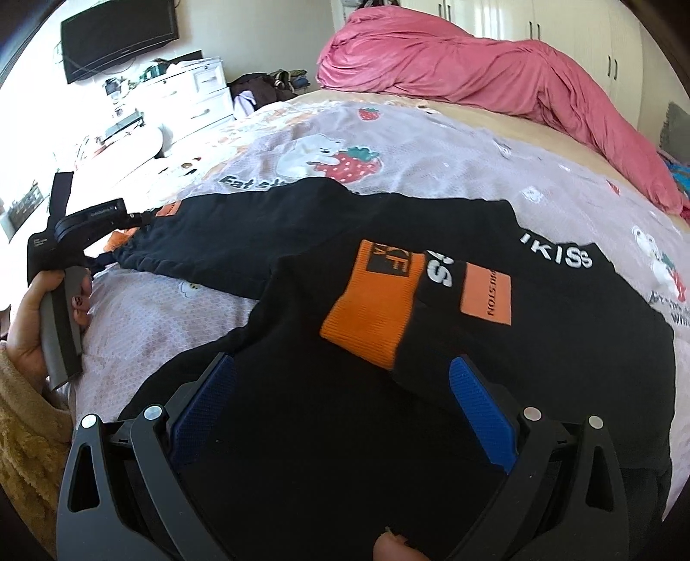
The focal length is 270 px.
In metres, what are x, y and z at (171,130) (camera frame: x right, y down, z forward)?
(-0.907, -0.808, 1.009)

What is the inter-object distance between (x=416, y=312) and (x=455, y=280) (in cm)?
4.6

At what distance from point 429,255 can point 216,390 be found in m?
0.163

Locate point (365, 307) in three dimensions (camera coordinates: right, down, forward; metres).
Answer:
(0.014, 0.015, 0.165)

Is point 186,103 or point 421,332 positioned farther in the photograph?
point 186,103

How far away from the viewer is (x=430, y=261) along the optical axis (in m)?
0.184

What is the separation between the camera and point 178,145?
3.552ft

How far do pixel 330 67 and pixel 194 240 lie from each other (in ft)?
3.972

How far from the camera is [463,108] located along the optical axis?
2.274ft

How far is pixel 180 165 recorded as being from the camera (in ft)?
1.526

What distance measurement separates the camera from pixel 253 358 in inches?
5.78

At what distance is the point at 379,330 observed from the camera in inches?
6.03

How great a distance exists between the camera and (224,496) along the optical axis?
88 millimetres

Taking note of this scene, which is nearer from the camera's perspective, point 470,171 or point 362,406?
point 362,406

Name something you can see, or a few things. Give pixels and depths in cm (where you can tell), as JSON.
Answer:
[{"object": "pink duvet", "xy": [474, 64]}, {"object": "bed", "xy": [431, 142], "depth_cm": 37.4}, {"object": "black sweatshirt", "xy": [302, 410], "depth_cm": 12.6}]

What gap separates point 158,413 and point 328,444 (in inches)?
3.21

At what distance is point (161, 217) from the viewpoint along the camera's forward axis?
0.292 metres
